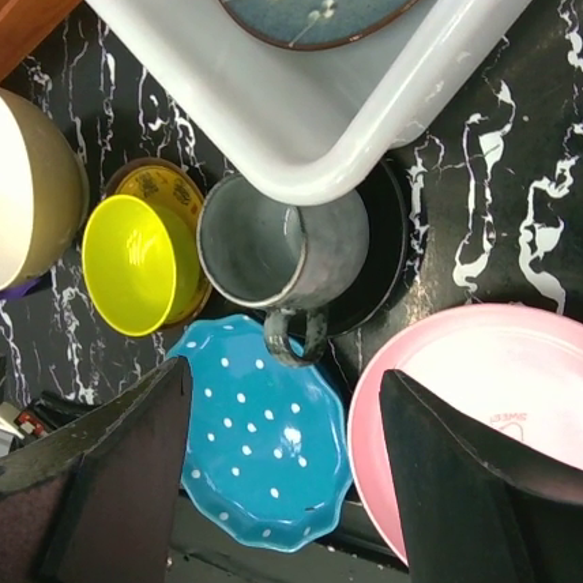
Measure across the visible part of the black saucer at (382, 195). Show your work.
True span ≈ 10.0 cm
Edge pixels: (356, 327), (393, 175)
Span in pixels = √((393 − 356)² + (327 − 175)²) = 156 px
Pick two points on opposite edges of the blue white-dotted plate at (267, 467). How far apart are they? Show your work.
True span ≈ 18.8 cm
Edge pixels: (250, 319), (274, 549)
Span in pixels = √((274 − 250)² + (549 − 319)²) = 231 px
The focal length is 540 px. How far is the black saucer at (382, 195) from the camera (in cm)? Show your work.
Distance from the camera = focal length × true span / span in pixels = 540 × 10.0 / 156 = 34.6 cm
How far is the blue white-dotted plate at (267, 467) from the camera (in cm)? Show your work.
Distance from the camera = focal length × true span / span in pixels = 540 × 18.8 / 231 = 43.9 cm
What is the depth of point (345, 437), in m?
0.382
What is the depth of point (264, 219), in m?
0.364
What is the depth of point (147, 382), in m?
0.125
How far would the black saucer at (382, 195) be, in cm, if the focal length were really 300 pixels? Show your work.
Distance from the camera = focal length × true span / span in pixels = 300 × 10.0 / 156 = 19.2 cm
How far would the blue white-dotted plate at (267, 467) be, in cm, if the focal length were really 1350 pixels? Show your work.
Distance from the camera = focal length × true span / span in pixels = 1350 × 18.8 / 231 = 109.9 cm
